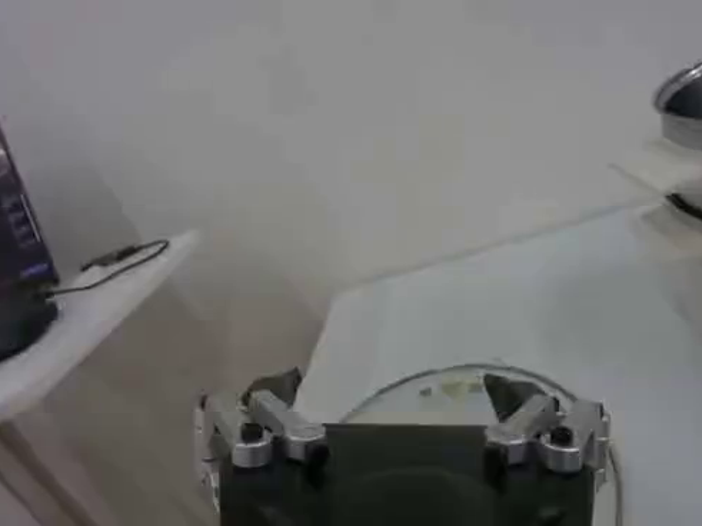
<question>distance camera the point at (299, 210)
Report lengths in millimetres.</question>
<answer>797 mm</answer>
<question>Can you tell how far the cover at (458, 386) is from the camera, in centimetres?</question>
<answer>49.7 cm</answer>
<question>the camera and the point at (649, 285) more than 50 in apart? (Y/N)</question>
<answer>N</answer>
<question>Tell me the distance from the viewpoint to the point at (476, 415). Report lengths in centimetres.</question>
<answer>45.3 cm</answer>
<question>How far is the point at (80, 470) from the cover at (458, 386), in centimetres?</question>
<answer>101.2 cm</answer>
